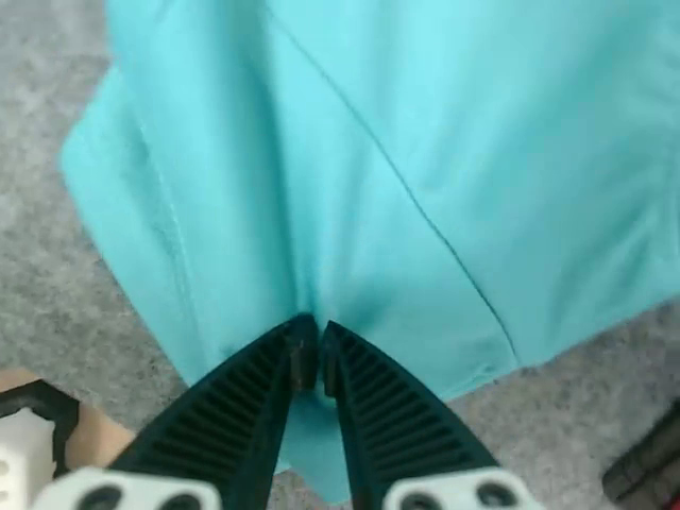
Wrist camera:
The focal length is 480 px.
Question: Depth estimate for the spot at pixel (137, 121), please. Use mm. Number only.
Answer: 117

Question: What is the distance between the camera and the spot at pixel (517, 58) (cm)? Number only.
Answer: 12.0

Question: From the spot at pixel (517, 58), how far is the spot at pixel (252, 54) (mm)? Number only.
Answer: 65

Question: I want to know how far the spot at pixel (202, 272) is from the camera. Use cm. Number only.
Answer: 12.7

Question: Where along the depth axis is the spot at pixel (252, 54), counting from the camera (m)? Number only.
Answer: 0.113

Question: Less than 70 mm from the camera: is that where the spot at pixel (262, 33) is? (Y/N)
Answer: N

